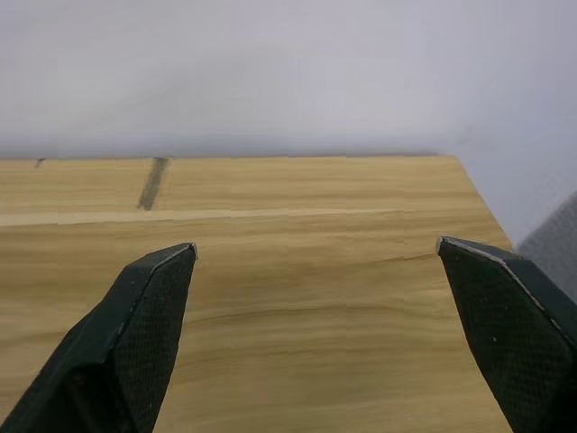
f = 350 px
In this image, the depth of pixel <169, 200> is roughly 217 mm.
Of pixel <517, 378> and pixel <356, 264>, the camera is closer to pixel <517, 378>.
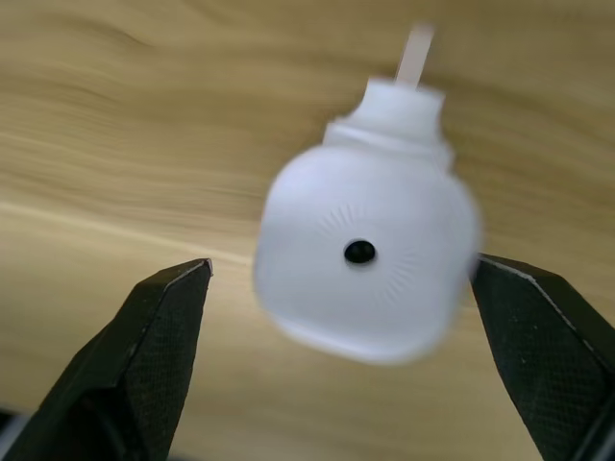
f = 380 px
In this image, the depth of pixel <189, 267> is roughly 96 mm.
Of pixel <559, 407> and pixel <328, 179>, the camera is closer to pixel <559, 407>.
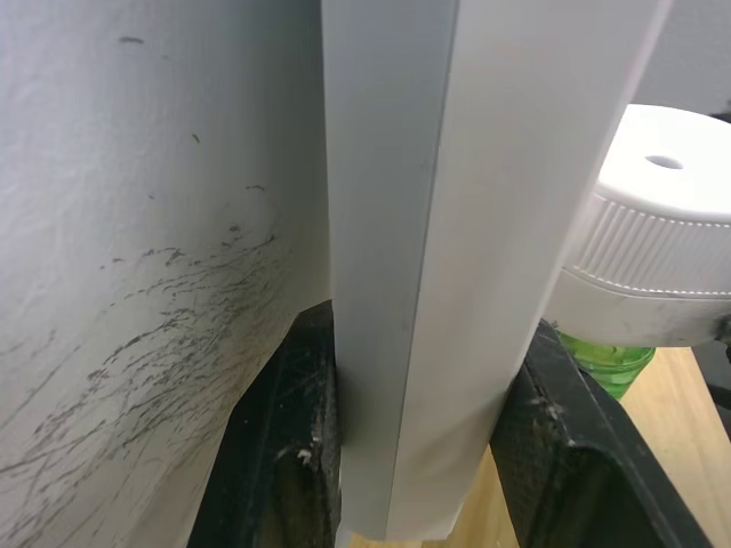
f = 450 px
In this image, the depth of pixel <46, 529> is roughly 68 mm.
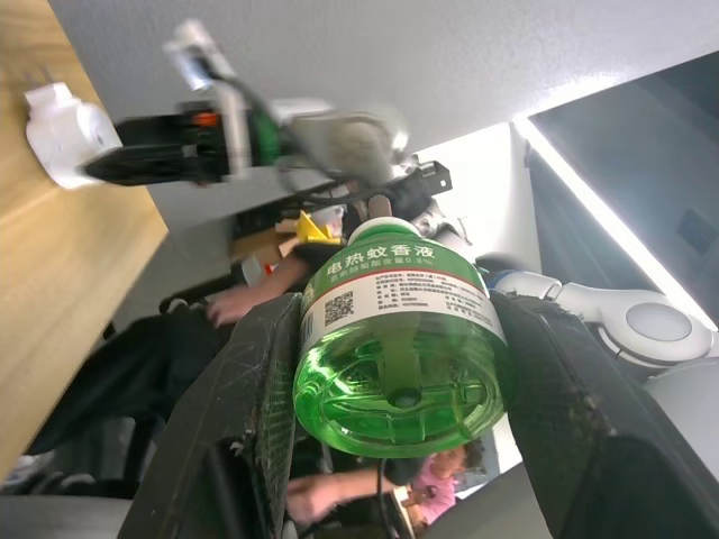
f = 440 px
In this image, the depth of pixel <20, 175> is roughly 296 mm.
